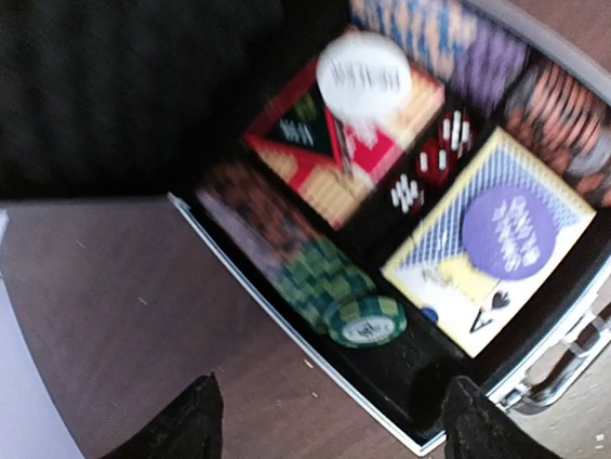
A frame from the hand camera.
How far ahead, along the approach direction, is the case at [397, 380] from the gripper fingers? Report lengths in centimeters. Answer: 6.6 cm
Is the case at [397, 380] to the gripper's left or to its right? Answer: right
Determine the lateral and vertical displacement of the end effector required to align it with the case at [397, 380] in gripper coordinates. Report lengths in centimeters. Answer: 3.6 cm to the right, then 7.4 cm down
